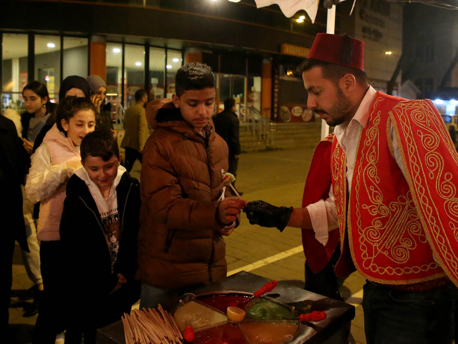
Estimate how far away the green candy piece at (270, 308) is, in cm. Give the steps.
Edge pixels: (245, 314), (296, 315)
Actual span ≈ 20.8 cm
Span in the image = √((296 - 245)² + (315 - 314)²) = 51 px
Focal length ≈ 420 px
Depth = focal length · actual span / span in the image = 420 · 20.8 / 51 = 171.3 cm
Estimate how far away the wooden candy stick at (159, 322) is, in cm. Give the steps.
Edge pixels: (158, 305), (158, 343)
Actual span ≈ 15.1 cm
Span in the image = 343 - 305 = 38 px
Depth = focal length · actual span / span in the image = 420 · 15.1 / 38 = 166.9 cm
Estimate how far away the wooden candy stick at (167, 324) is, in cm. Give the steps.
Edge pixels: (159, 304), (175, 343)
Actual span ≈ 16.5 cm
Span in the image = √((175 - 159)² + (343 - 304)²) = 42 px
Depth = focal length · actual span / span in the image = 420 · 16.5 / 42 = 165.0 cm
